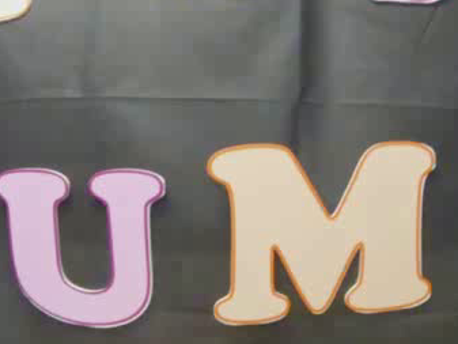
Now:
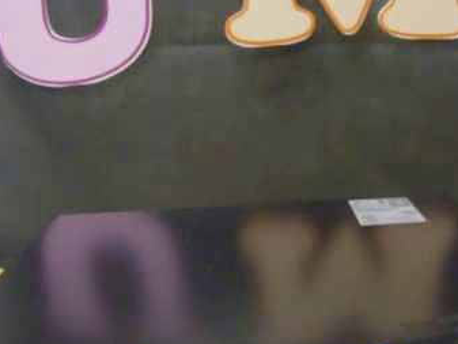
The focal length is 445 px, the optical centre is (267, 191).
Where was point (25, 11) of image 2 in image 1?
[41, 254]
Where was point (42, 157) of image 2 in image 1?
out of view
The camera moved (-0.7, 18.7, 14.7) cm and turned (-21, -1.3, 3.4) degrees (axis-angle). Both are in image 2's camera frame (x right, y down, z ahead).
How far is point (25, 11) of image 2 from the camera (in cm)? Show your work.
Same point in image 1: (41, 254)
Lens distortion: too large to triangulate
Depth by eye ~ 51.6 cm
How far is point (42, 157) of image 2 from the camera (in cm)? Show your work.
Same point in image 1: out of view, so can't triangulate
Depth by eye ~ 59.9 cm
